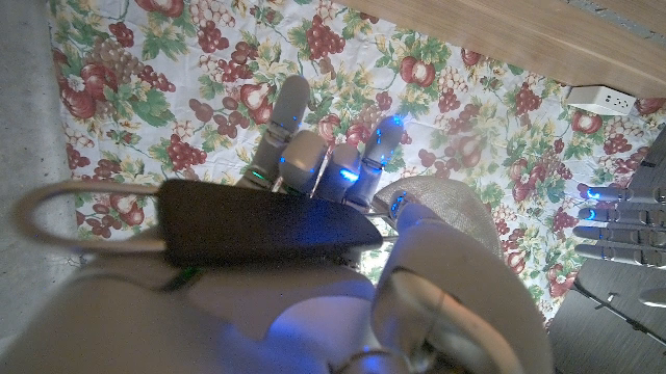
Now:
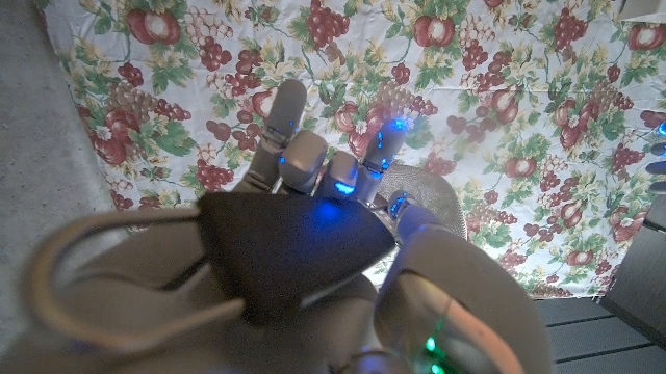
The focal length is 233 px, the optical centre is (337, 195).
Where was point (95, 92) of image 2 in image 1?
[77, 41]
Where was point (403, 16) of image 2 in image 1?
[392, 51]
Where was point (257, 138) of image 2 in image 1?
[238, 127]
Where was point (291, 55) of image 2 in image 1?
[287, 58]
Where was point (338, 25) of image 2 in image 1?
[335, 44]
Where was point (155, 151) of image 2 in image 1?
[129, 114]
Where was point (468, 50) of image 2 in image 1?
[444, 95]
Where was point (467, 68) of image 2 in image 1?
[442, 110]
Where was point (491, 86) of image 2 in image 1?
[460, 131]
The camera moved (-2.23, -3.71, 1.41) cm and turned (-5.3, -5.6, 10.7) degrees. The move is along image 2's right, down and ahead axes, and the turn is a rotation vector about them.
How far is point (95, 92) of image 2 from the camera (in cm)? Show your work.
Match in image 1: (77, 41)
Lens distortion: small, but non-square pixels can throw off triangulation
Depth ≈ 49.6 cm
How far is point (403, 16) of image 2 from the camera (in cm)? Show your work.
Match in image 1: (392, 51)
Lens distortion: small, but non-square pixels can throw off triangulation
Depth ≈ 50.3 cm
